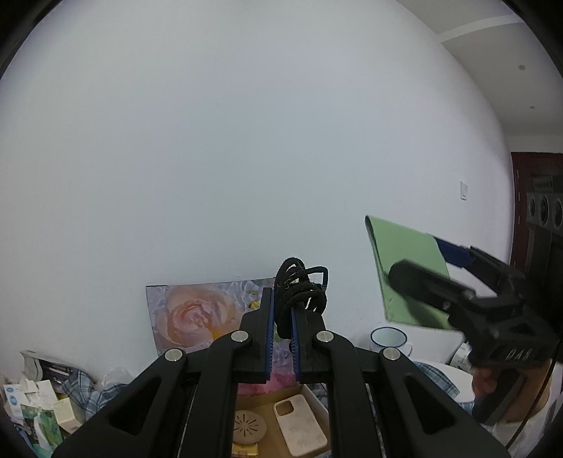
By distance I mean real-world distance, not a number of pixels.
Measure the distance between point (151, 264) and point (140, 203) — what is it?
0.386 feet

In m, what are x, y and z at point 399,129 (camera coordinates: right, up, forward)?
(0.388, 0.352, 0.569)

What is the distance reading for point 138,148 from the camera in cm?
33.4

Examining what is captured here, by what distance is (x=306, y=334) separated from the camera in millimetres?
81

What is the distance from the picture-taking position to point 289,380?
39.6cm

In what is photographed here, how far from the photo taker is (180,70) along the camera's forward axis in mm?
338

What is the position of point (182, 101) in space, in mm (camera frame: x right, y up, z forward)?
(-206, 281, 354)

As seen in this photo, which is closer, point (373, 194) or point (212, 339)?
point (212, 339)

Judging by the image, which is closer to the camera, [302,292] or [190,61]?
[302,292]

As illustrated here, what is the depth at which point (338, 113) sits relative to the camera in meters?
0.485

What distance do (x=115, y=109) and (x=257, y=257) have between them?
0.462m

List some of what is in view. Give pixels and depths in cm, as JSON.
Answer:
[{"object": "box", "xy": [310, 395], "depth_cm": 36.4}]

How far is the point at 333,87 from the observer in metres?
0.472

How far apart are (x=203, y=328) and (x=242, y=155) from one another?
0.345 metres

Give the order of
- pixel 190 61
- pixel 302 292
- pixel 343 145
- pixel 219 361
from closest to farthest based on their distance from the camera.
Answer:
pixel 219 361, pixel 302 292, pixel 190 61, pixel 343 145

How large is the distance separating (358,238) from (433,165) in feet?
1.610

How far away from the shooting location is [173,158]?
36.3cm

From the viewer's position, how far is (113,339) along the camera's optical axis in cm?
32.4
